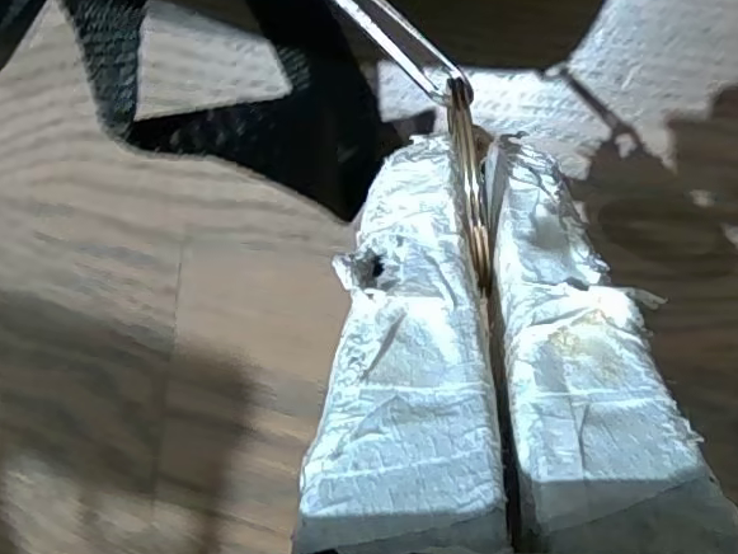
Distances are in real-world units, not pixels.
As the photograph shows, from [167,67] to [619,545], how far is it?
0.268 m

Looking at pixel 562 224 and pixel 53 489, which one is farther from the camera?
pixel 53 489

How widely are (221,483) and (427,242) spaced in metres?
0.272

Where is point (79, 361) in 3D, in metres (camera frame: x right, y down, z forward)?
(-0.120, 0.034, 0.346)

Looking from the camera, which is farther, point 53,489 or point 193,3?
point 53,489

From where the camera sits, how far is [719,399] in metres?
0.278

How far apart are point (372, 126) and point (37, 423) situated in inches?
7.88

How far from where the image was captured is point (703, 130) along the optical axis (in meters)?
0.256

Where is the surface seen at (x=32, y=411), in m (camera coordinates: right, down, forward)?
(-0.144, 0.057, 0.359)

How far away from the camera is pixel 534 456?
0.077 metres

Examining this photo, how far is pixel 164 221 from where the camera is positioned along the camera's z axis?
31.8 cm

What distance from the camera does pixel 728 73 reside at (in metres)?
0.249

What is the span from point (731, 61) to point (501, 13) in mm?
75

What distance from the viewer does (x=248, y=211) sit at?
307mm

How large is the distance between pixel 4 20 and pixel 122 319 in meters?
0.125

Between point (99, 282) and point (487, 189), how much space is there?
26.0 centimetres

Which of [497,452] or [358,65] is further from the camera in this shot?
[358,65]

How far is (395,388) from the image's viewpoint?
0.081m

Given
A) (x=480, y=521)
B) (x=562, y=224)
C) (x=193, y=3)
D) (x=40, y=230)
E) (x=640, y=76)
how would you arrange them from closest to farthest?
(x=480, y=521) < (x=562, y=224) < (x=640, y=76) < (x=193, y=3) < (x=40, y=230)

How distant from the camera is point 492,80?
0.270m

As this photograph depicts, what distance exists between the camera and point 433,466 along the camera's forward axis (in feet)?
0.245

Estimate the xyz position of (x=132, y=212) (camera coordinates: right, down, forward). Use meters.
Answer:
(-0.092, -0.025, 0.320)

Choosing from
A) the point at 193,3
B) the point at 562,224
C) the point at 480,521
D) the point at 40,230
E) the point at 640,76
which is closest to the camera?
the point at 480,521
